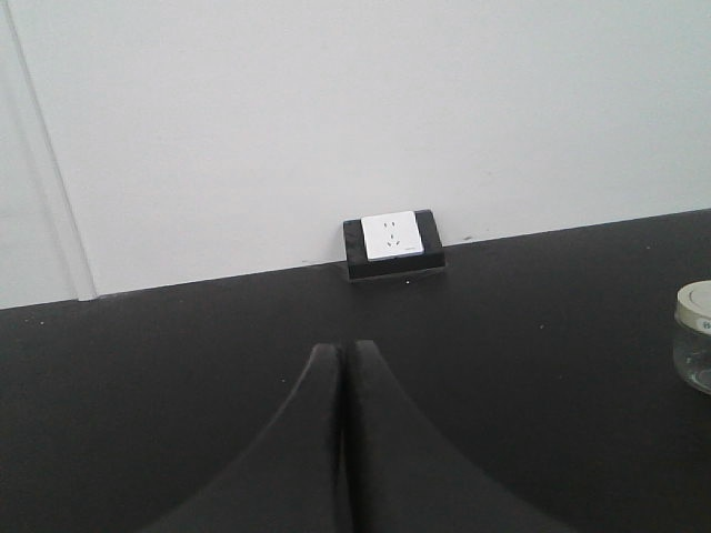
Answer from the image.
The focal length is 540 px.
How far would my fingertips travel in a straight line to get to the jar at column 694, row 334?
I'd put it at 0.442 m.
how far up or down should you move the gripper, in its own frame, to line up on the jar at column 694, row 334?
The gripper should go 0.168 m down.
